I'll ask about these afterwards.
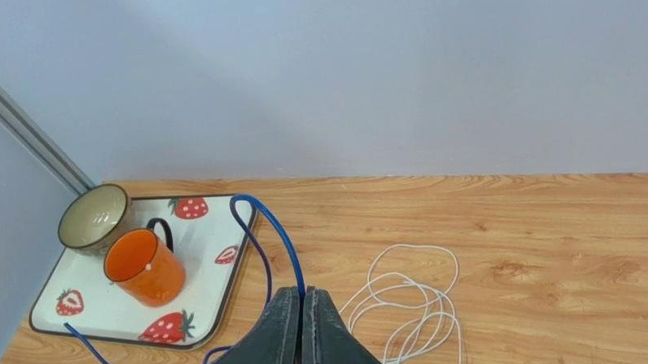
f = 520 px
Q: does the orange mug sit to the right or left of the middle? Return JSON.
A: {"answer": "left"}
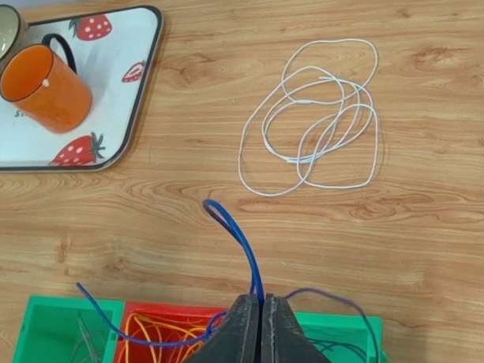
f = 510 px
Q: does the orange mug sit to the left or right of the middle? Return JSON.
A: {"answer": "left"}
